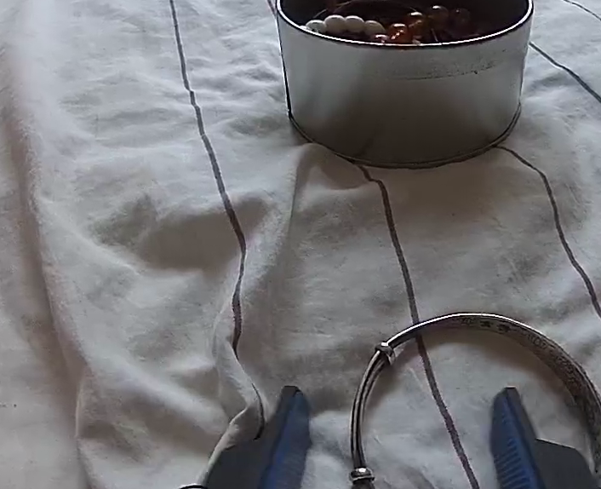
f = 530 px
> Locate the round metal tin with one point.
(400, 97)
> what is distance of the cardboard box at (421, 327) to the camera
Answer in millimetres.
I can't tell, because I don't see any cardboard box.
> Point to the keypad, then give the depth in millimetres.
I can't tell, because I don't see any keypad.
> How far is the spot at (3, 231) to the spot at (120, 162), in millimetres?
About 44 millimeters.
